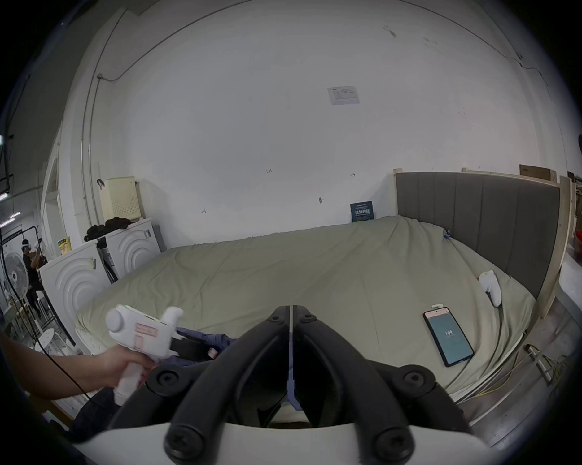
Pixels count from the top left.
nearer the camera? the spot at 162,234 or the spot at 290,266 The spot at 290,266 is closer to the camera.
What distance separates the spot at 212,145 from the camera in feet? A rough figure will do. I'd say 4 feet.
which one closer to camera, the spot at 369,217 or the spot at 418,326? That would be the spot at 418,326.
Using depth, how far is the spot at 212,145 from the spot at 290,266 in feet? A rough figure will do. Looks like 4 feet.
